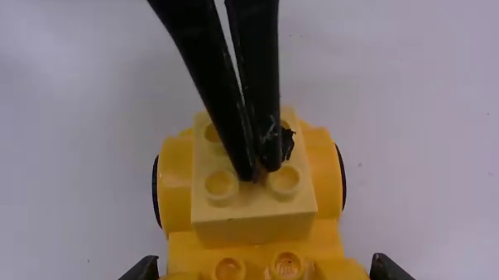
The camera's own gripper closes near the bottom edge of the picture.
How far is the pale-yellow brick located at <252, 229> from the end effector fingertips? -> Roughly 1.8 centimetres
